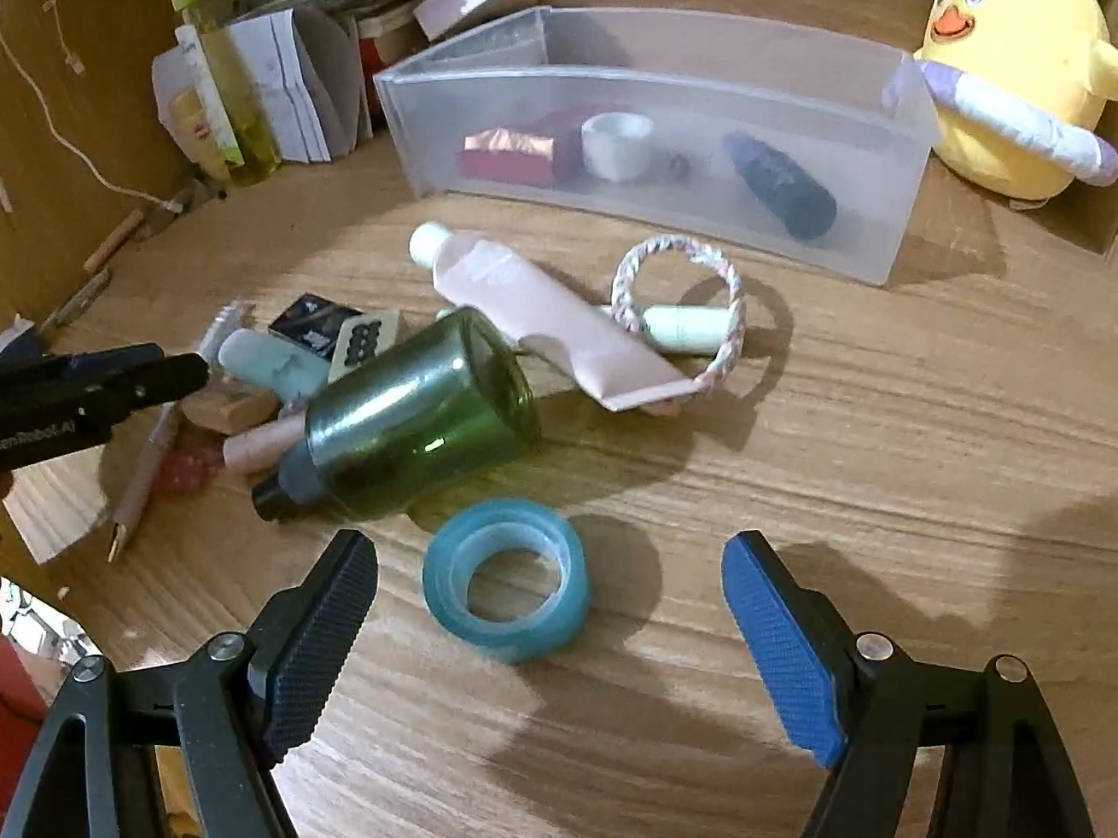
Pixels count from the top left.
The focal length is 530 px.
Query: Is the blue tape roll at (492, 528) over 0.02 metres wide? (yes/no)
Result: Yes
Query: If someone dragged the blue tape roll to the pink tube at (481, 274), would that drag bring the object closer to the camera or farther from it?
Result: farther
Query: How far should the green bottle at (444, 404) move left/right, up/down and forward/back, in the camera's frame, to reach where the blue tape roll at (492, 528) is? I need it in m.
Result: right 0.010 / down 0.031 / forward 0.011
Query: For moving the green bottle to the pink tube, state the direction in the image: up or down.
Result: up
